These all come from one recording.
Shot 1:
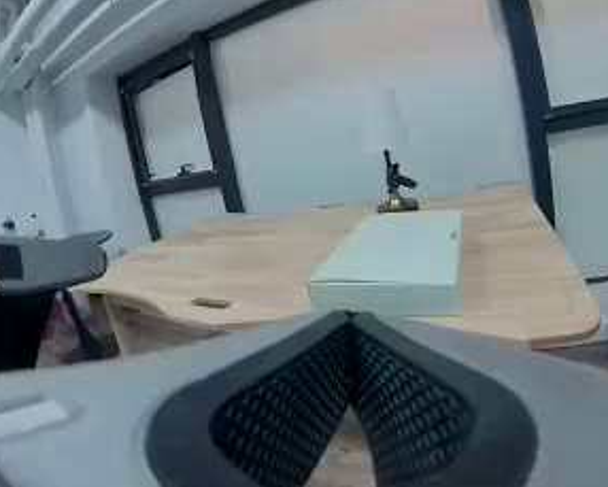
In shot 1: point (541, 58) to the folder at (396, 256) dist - 1.08 m
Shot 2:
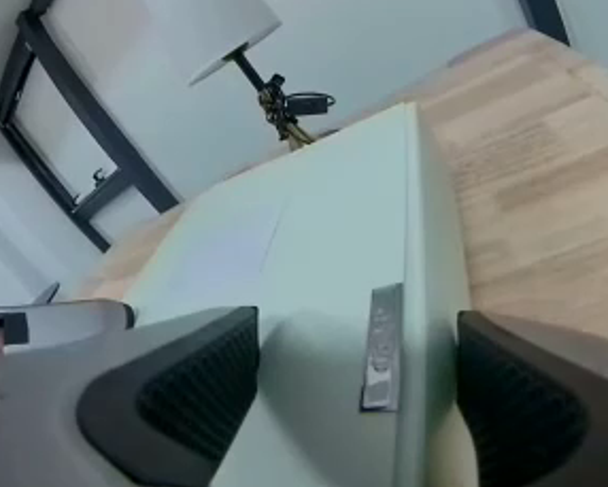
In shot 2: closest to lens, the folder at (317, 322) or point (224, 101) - the folder at (317, 322)
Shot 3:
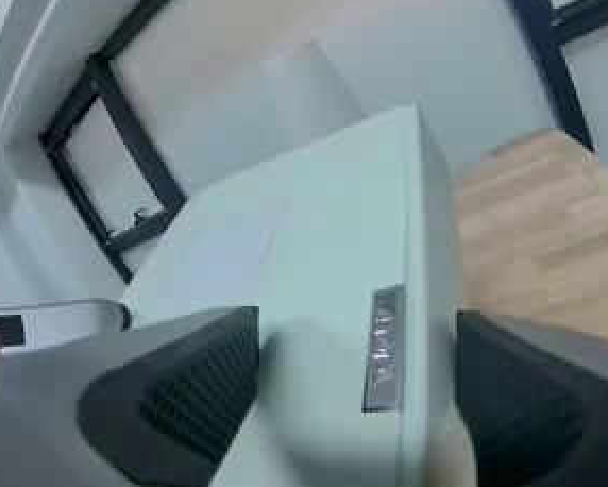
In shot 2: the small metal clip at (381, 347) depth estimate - 0.09 m
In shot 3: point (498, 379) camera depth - 0.07 m
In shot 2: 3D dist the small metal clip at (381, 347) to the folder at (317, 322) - 0.03 m
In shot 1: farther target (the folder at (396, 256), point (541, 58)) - point (541, 58)
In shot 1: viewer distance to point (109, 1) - 1.26 m
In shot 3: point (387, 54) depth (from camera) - 0.85 m
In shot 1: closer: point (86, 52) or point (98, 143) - point (86, 52)
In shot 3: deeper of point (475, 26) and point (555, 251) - point (475, 26)
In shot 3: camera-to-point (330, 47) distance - 0.91 m
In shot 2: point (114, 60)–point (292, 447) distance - 1.44 m
